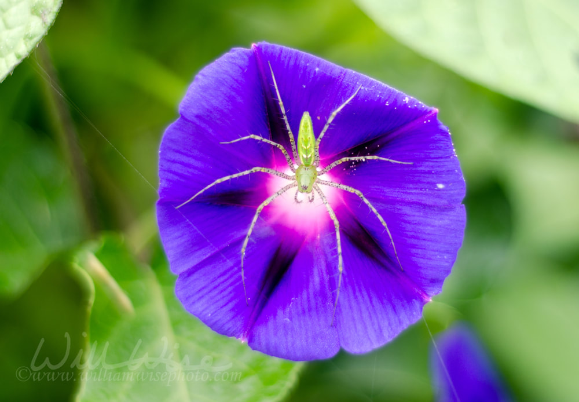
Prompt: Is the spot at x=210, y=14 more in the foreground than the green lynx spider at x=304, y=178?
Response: No.

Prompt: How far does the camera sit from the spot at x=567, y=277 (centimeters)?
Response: 24.5 cm.

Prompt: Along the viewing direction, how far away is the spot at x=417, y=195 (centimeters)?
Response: 15.3 cm.

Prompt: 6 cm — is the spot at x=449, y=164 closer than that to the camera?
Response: No.

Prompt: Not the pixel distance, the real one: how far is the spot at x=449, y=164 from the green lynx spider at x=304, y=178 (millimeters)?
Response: 33 mm.

